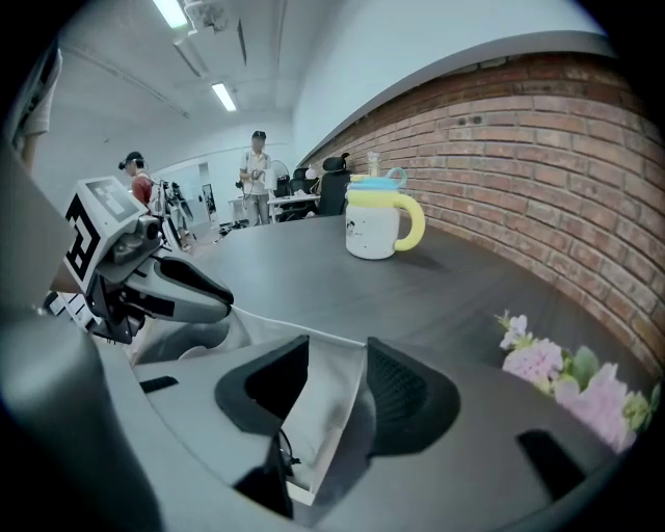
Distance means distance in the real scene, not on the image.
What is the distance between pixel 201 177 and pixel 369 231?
5.205 m

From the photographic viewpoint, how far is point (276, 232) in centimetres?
54.6

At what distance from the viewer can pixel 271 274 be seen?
0.954 feet

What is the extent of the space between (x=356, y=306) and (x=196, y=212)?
5343mm

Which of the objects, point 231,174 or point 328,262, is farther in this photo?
point 231,174

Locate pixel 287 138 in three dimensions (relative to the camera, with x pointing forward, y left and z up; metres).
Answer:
(3.347, 1.211, 3.227)

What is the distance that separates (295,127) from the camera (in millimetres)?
2920

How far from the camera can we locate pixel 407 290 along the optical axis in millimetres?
235

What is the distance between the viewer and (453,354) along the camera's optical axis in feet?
0.429

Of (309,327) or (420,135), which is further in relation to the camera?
(420,135)

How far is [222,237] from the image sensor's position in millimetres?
3104

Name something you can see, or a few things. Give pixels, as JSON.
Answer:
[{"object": "glasses", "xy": [277, 453]}]

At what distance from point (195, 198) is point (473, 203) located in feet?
18.035

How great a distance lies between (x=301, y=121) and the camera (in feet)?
7.451

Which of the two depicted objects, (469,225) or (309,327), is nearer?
(309,327)

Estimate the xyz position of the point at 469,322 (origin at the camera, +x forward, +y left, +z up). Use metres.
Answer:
(0.163, -0.180, -0.079)

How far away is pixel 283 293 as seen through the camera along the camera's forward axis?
24.1cm

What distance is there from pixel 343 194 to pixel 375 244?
1068 mm
